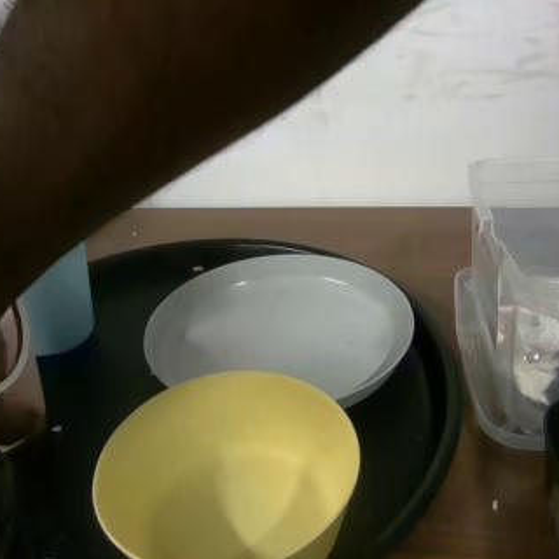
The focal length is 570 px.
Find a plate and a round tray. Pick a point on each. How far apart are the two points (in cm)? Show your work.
Plate: at (304, 317), depth ≈ 43.6 cm
Round tray: at (98, 379), depth ≈ 39.2 cm
Gap in the image plane ≈ 15.0 cm
Depth gap = 43.6 - 39.2 = 4.4 cm
Straight-line distance = sqrt(gap in the image plane^2 + depth gap^2) = sqrt(15.0^2 + 4.4^2) = 15.6 cm
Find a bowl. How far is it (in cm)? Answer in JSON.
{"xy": [231, 458], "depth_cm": 30.6}
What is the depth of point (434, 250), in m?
0.520
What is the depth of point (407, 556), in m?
0.264
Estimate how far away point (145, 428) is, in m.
0.280
